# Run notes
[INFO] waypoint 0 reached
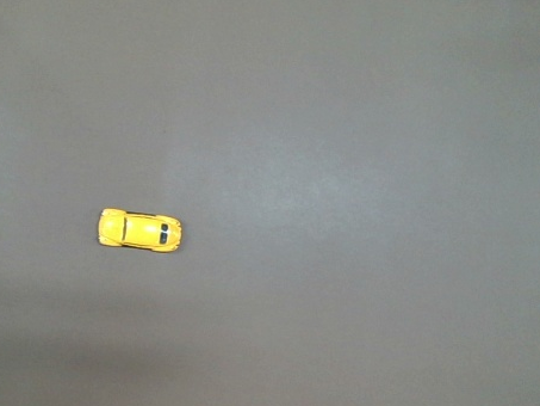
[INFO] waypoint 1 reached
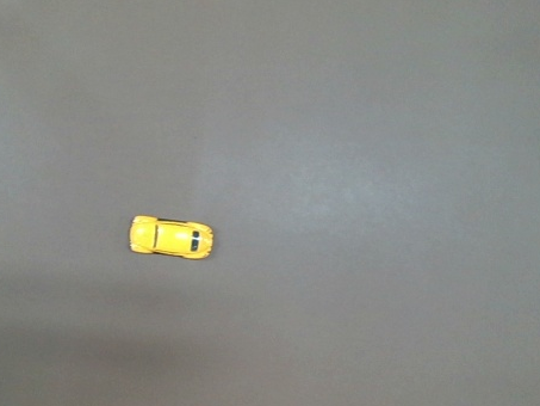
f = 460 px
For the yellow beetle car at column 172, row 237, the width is 4.2 centimetres.
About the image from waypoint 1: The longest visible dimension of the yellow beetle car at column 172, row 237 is 10.6 centimetres.
